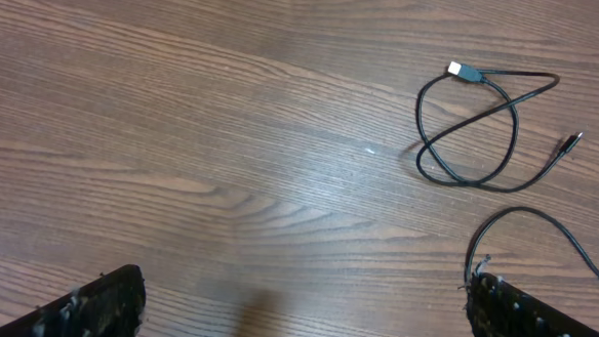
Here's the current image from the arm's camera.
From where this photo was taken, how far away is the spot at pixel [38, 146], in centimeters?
about 37.4 centimeters
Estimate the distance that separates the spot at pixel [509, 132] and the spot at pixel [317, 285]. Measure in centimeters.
about 30.2 centimeters
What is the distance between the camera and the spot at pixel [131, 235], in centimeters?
about 37.0 centimeters
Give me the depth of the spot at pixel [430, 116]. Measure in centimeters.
about 40.3 centimeters
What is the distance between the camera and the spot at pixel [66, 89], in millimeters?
about 382 millimeters
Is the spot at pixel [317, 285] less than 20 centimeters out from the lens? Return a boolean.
false
